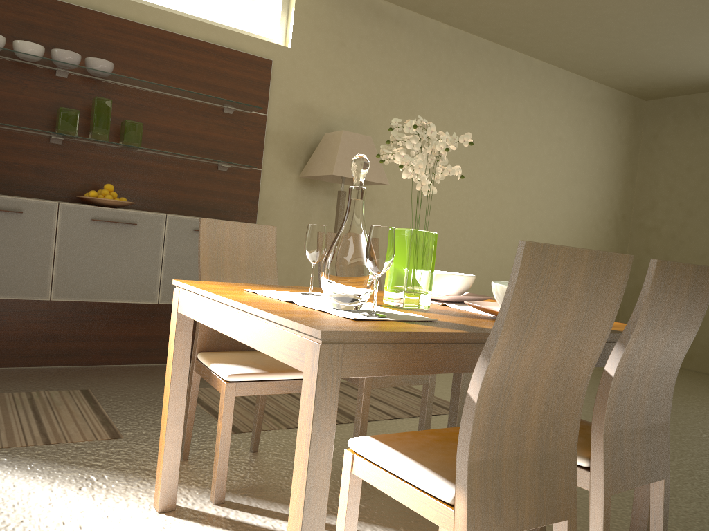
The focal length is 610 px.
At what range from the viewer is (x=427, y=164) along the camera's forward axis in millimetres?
1957

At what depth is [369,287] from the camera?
5.39ft

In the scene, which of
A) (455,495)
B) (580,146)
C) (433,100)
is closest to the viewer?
(455,495)

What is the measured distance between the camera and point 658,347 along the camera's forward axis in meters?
1.67

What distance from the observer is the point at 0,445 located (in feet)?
8.24

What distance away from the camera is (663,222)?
6.92 metres

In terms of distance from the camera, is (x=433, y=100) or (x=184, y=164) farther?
(x=433, y=100)

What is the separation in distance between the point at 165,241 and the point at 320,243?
217 cm

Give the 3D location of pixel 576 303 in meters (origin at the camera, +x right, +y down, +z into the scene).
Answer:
(0.47, 0.08, 1.31)

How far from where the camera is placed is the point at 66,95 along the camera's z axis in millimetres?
3787

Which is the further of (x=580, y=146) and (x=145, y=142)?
(x=580, y=146)

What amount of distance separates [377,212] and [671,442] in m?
2.75

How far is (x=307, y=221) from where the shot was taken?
191 inches

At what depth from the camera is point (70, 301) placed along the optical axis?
3901mm

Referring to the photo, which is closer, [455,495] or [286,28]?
[455,495]

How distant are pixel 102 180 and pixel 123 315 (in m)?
0.89

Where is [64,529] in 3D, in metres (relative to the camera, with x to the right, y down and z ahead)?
(-0.90, 0.82, 1.91)

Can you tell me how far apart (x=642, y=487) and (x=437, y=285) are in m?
0.97

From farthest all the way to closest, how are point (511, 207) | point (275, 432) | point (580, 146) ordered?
point (580, 146) → point (511, 207) → point (275, 432)

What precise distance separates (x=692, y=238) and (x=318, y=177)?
4366mm

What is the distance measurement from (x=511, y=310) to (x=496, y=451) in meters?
0.33

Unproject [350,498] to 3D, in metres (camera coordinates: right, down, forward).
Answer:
(-0.01, 0.60, 1.58)

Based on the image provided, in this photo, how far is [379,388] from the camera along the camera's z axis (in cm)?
421
